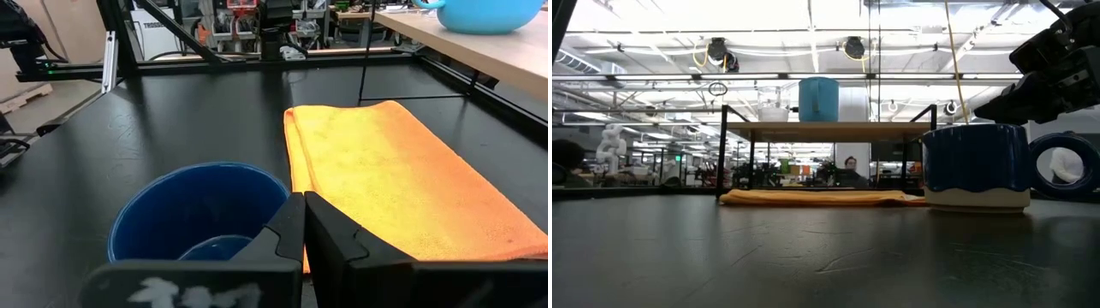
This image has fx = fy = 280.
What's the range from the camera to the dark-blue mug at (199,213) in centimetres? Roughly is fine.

23

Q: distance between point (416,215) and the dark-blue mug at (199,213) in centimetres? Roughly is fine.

20

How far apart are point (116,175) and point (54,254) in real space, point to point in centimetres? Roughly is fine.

12

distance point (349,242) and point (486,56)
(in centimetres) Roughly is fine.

23

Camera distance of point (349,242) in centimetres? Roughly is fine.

6

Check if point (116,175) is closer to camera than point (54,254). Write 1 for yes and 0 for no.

0

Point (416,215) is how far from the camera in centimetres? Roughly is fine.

27

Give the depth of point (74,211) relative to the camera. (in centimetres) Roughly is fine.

30

